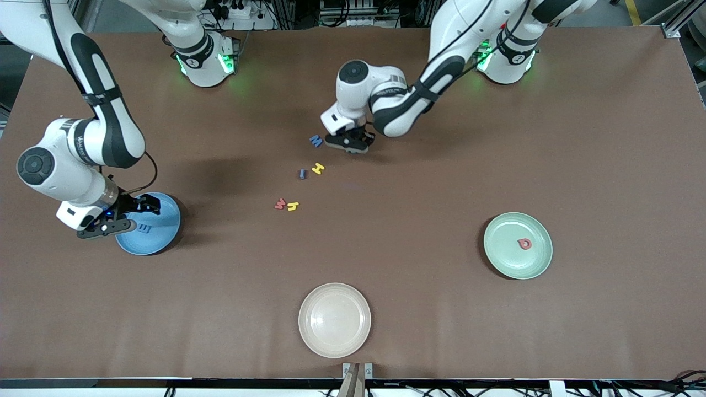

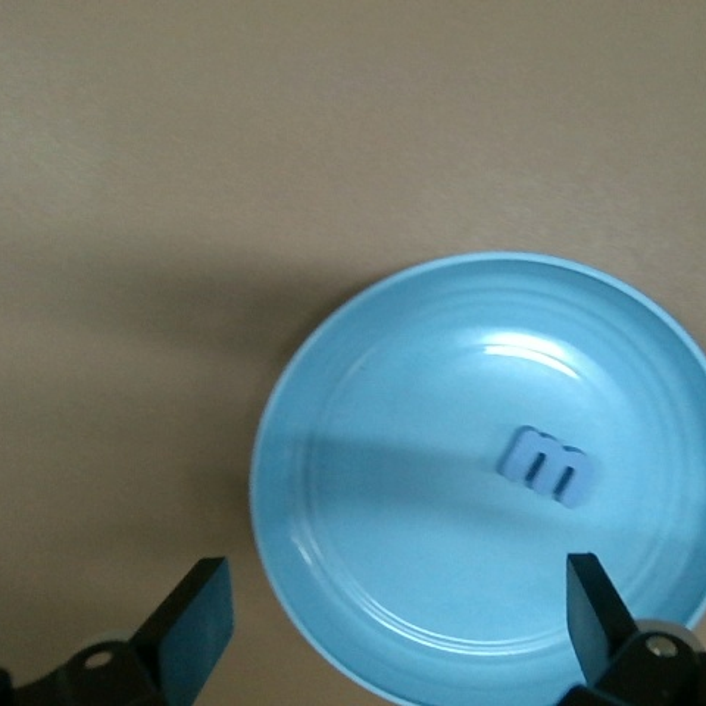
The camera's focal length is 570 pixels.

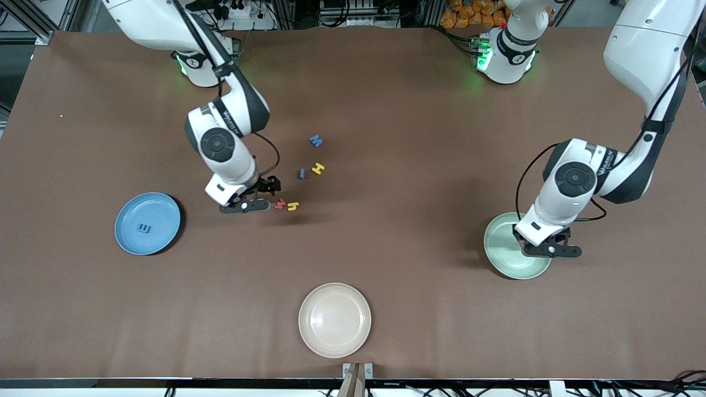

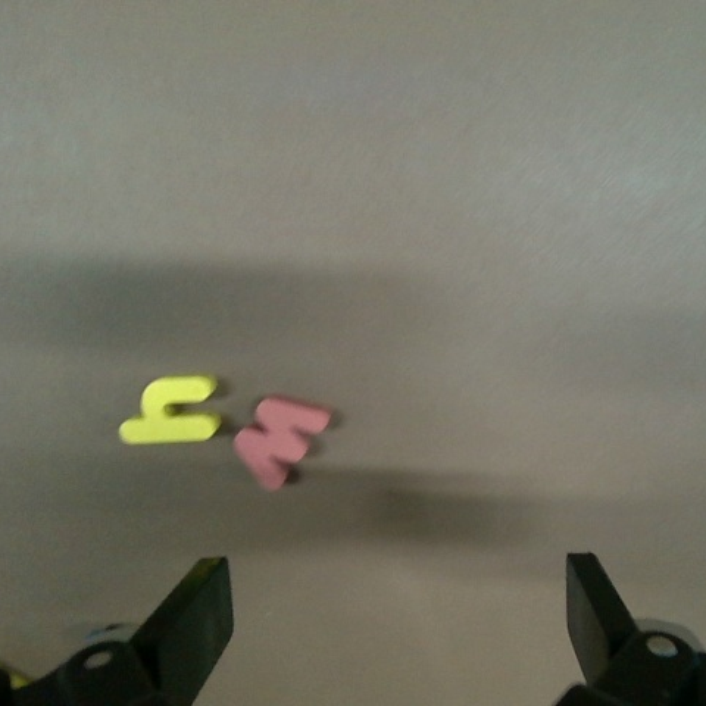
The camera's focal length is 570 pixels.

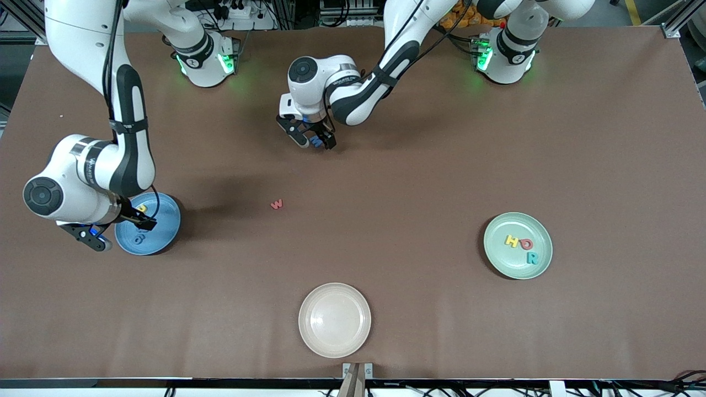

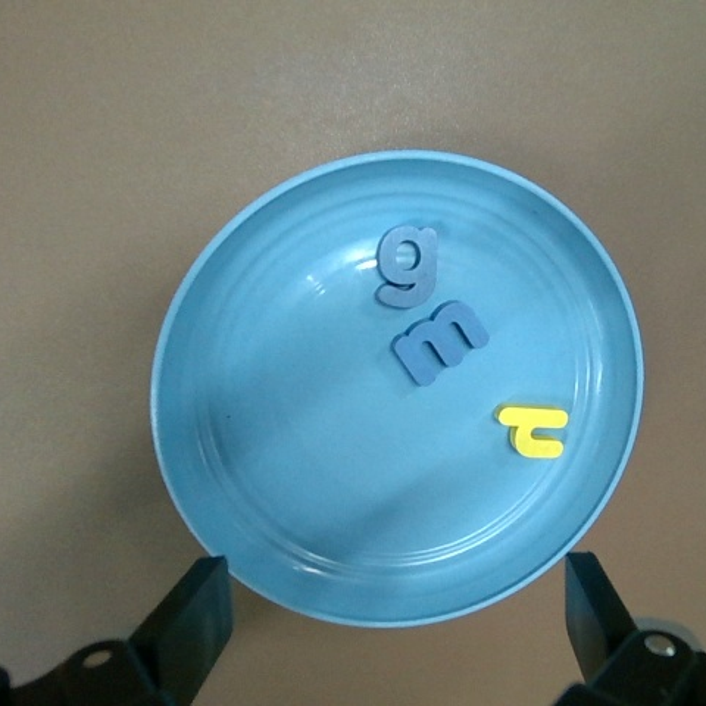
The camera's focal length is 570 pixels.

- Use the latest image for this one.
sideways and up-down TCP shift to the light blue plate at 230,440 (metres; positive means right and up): (-0.07, +0.02)
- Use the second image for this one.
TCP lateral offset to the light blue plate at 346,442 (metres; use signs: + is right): -0.03
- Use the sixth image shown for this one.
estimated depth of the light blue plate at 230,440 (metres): 0.23
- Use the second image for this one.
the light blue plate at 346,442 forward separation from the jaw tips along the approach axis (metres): 0.08
